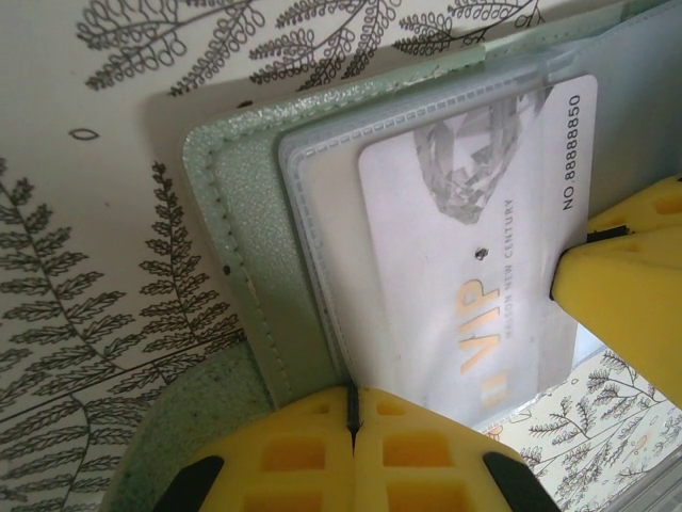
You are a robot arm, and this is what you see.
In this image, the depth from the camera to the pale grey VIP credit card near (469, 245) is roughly 86 millimetres.
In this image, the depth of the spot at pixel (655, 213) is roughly 99 millimetres.
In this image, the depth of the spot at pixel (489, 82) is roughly 75 millimetres.
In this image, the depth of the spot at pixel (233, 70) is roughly 63 millimetres.
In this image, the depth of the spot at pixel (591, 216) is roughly 108 millimetres.
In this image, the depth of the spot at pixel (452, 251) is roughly 84 millimetres.
